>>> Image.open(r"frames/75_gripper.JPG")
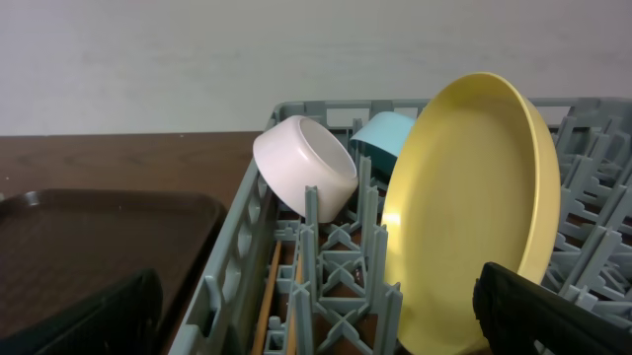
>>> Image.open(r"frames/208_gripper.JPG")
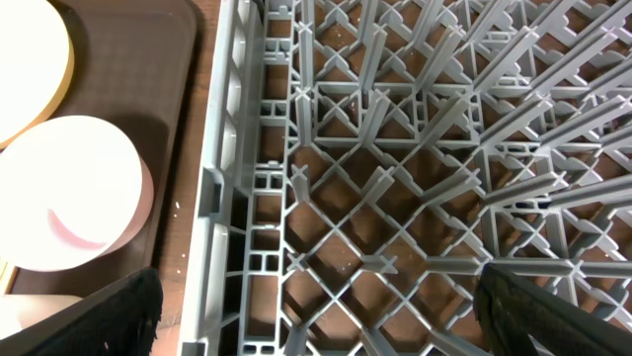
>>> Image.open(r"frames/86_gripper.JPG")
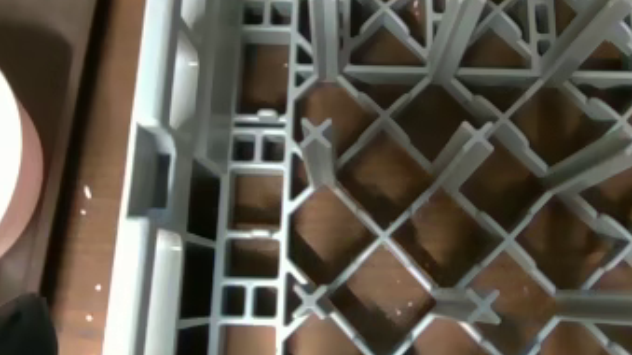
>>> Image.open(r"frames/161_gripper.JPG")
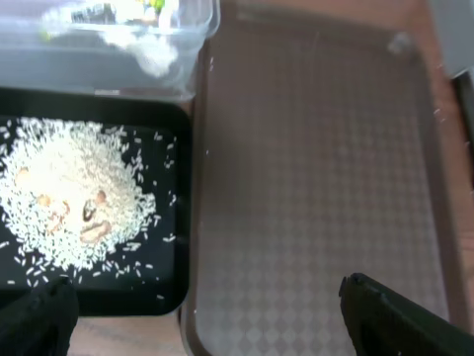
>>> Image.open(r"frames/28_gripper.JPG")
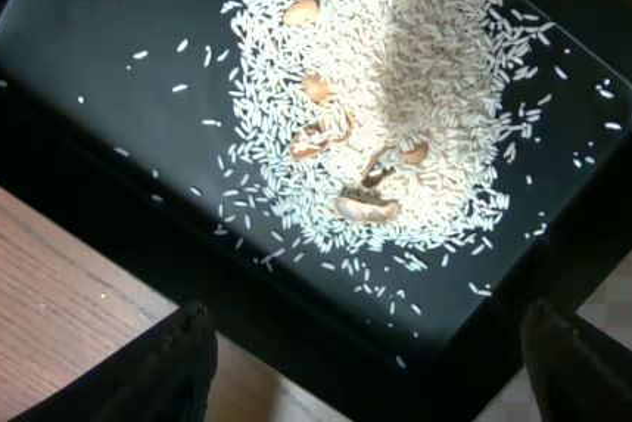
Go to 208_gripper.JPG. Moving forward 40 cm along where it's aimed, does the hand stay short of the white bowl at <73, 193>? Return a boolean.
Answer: false
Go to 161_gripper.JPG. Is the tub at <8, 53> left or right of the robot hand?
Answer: Left, I think.
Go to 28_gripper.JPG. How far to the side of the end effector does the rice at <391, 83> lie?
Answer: 1.1 cm to the right or so.
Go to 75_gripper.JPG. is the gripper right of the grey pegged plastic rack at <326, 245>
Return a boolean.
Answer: false
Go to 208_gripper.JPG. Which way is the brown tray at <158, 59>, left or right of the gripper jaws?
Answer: Left, I think.
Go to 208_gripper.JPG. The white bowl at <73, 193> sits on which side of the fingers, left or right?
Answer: My answer: left.
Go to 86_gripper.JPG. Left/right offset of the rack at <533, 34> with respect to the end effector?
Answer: Probably 9.1 cm to the right.
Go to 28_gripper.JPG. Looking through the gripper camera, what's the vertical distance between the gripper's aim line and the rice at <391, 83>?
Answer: About 1.2 cm up.
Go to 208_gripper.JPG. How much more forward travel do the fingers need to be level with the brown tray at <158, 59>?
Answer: About 26.7 cm.
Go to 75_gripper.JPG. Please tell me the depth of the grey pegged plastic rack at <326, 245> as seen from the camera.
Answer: 32.9 cm, roughly.
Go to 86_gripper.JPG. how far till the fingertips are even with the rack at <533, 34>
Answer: Something like 21.0 cm.
